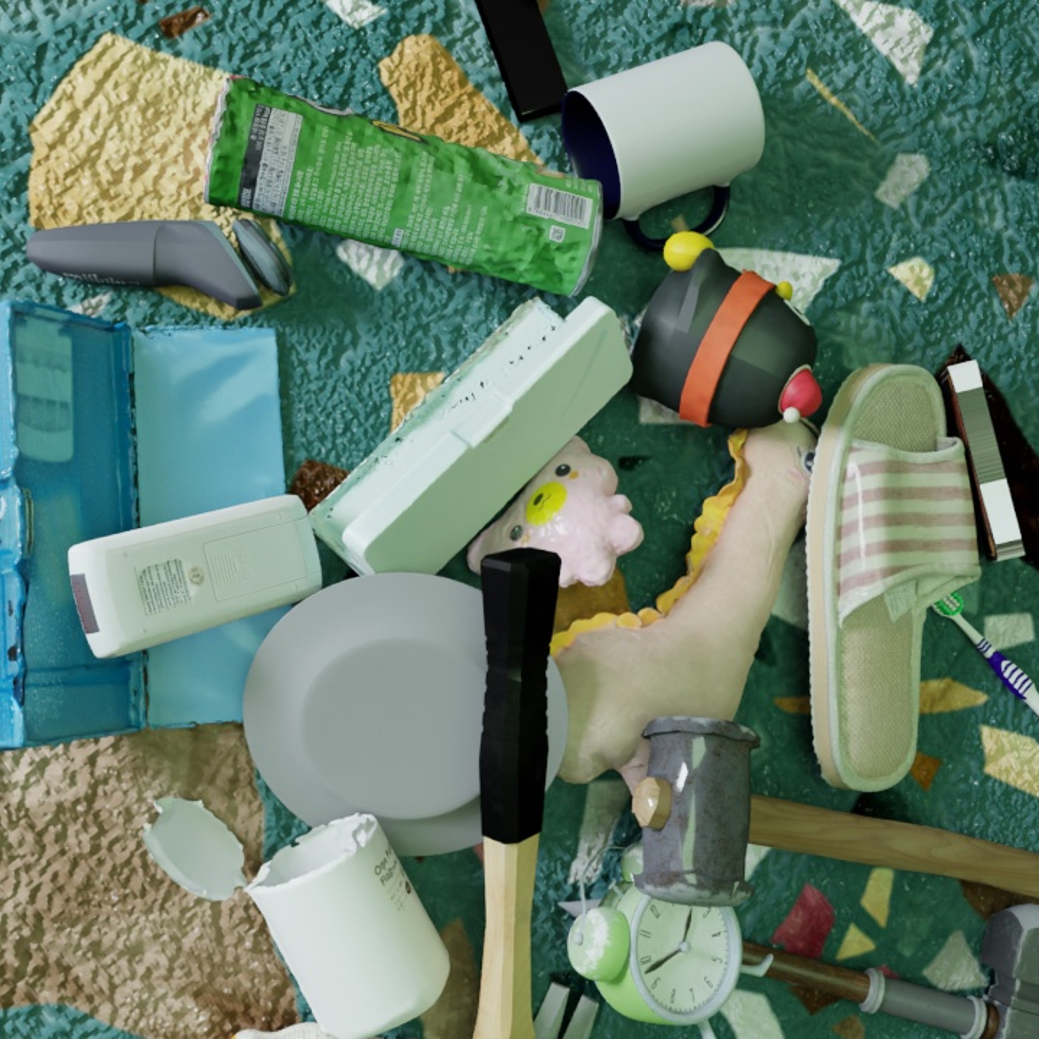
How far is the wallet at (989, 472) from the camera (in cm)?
83.2
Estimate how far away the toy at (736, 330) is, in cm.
77.9
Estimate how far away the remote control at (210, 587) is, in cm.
70.4
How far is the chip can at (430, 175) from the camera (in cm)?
76.0
